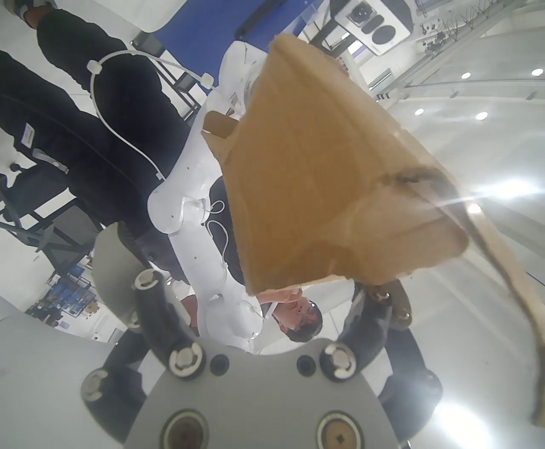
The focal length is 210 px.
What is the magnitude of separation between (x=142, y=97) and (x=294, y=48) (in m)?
0.726

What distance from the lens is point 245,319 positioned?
0.432 meters

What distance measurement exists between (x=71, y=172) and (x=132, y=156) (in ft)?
0.578

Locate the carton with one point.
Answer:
(314, 170)

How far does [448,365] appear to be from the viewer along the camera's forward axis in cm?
352.2

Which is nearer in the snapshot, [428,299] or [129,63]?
[129,63]

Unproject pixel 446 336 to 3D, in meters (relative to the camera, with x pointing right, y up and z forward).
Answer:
(3.625, -2.230, 3.784)

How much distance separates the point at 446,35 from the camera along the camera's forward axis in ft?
14.462

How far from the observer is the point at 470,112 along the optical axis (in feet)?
13.303

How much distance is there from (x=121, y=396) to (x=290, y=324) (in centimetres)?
98.4

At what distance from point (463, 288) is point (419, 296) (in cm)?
86.7

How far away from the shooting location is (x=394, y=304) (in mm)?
81

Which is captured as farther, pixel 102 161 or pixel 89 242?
pixel 89 242

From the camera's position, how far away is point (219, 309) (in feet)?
1.431

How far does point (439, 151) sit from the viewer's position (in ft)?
15.219

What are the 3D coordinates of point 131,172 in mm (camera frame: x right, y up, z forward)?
(-393, 153, 590)

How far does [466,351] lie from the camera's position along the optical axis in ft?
11.322

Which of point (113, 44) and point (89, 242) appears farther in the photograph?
point (89, 242)
